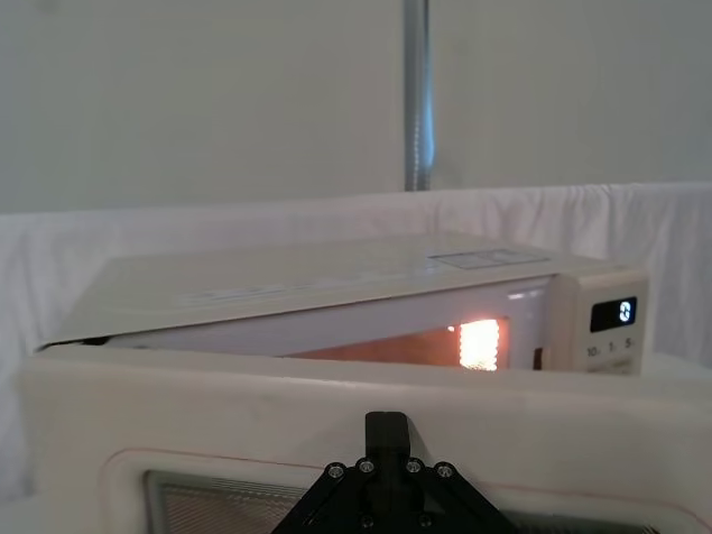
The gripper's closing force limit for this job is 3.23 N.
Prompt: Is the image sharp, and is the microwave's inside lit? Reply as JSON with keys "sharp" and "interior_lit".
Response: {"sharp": false, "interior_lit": true}

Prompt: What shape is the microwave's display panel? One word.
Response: Rectangular

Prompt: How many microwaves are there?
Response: There is one microwave.

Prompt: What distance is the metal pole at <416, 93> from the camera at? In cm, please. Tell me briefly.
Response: The metal pole at <416, 93> sits 89.4 cm from the camera.

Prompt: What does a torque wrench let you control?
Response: How tightly a fastener is turned

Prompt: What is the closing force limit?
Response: 3.23 N

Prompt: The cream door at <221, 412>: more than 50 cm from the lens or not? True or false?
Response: false

